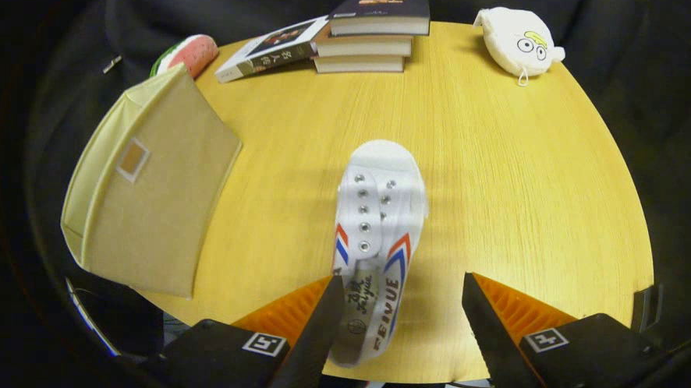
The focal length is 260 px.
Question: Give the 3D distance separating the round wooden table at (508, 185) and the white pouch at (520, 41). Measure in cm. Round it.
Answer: Approximately 29cm.

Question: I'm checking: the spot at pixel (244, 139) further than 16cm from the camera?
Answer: Yes

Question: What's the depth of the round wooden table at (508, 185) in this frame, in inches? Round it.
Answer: I'd say 10in.

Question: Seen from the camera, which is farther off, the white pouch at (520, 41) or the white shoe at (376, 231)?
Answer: The white pouch.

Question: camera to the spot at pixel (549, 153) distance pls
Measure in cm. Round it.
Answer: 25cm from the camera.

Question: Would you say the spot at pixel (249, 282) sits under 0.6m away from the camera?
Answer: Yes

